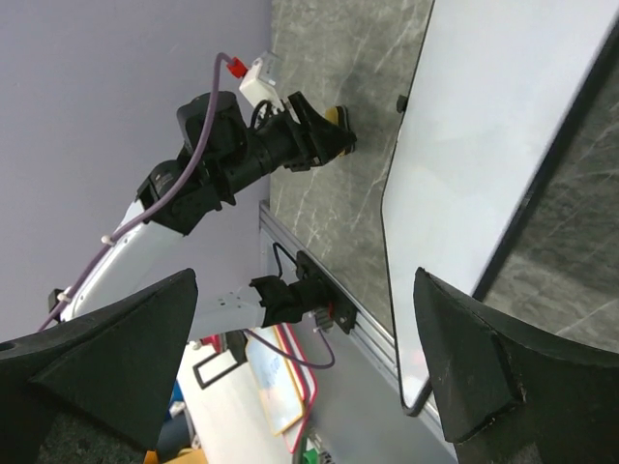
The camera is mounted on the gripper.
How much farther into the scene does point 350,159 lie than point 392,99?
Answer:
about 4.0 inches
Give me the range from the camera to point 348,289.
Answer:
about 26.8 inches
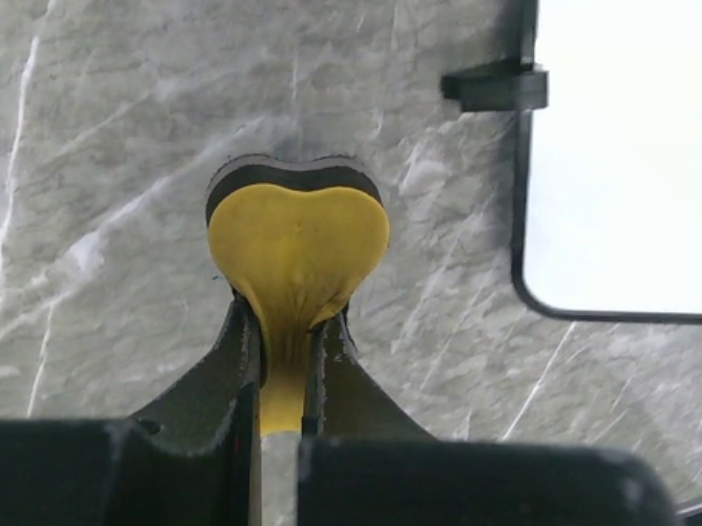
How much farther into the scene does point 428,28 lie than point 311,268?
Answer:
about 4.1 inches
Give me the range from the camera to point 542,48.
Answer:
about 9.2 inches
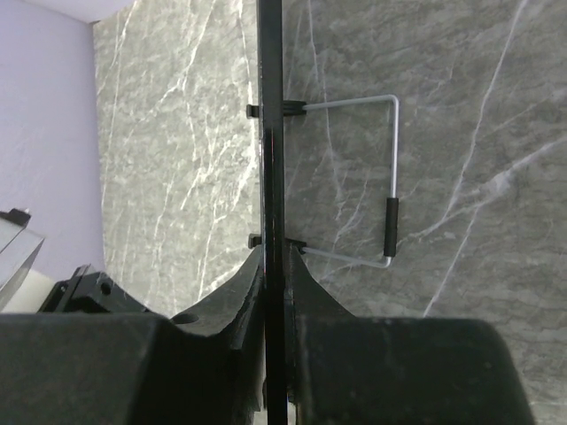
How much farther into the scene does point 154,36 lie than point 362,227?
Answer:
about 8.2 inches
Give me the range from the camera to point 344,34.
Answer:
about 12.9 inches
